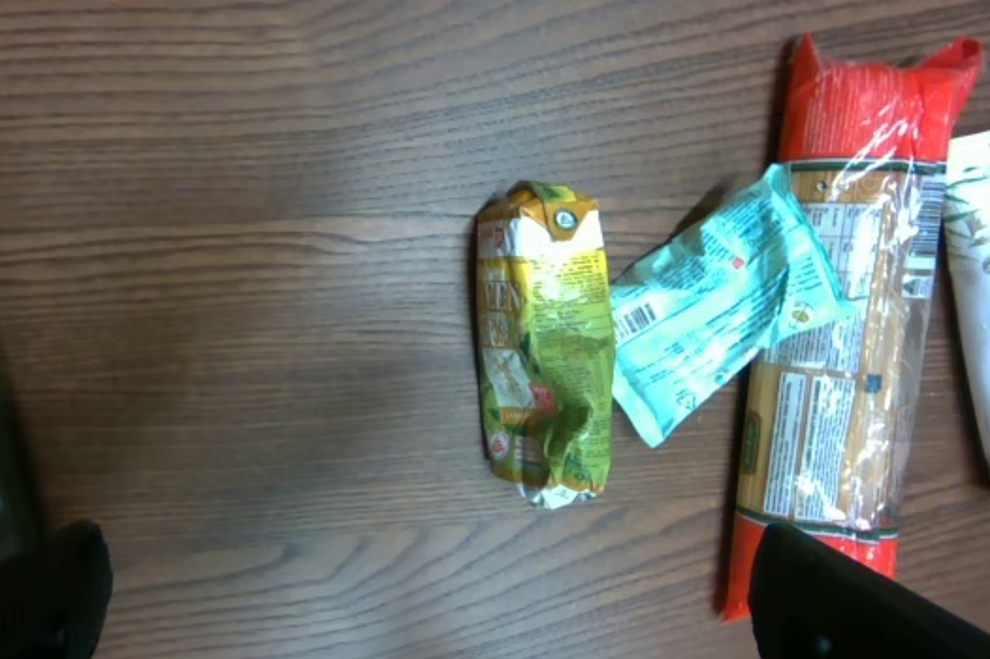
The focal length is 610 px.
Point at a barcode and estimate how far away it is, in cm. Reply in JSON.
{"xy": [921, 257], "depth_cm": 29.1}
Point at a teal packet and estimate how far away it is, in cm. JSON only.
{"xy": [733, 289], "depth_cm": 29.1}
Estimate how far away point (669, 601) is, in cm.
34.7
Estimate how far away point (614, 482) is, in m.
0.332
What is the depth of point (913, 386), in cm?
30.4
